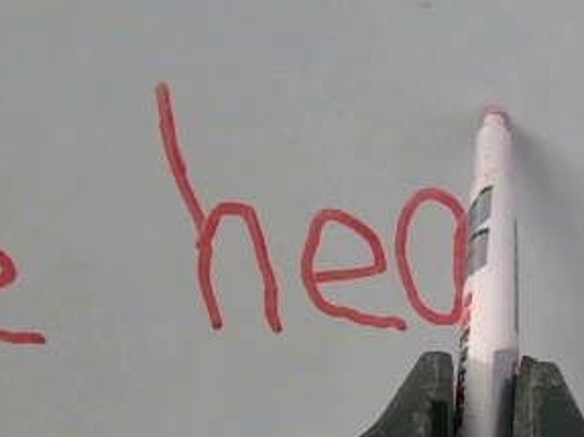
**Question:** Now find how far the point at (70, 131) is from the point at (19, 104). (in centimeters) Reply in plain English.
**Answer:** A string stretched from the point at (19, 104) to the point at (70, 131) would measure 1.1 centimeters.

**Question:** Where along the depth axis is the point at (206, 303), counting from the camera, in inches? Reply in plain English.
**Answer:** From the lens, the point at (206, 303) is about 9.1 inches away.

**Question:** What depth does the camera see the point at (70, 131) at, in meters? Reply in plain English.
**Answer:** The range from the camera to the point at (70, 131) is 0.214 meters.

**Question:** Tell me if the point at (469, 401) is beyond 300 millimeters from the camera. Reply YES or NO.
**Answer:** NO.

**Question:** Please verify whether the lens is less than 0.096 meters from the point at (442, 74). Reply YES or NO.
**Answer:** NO.

